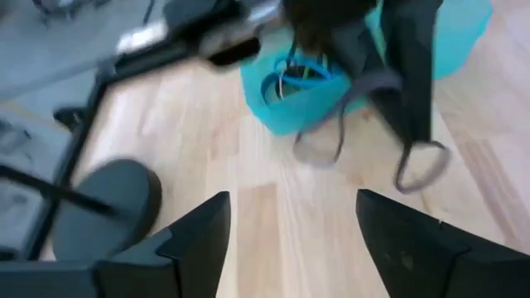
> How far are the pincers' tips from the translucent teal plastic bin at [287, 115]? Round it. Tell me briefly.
Roughly 21 centimetres.
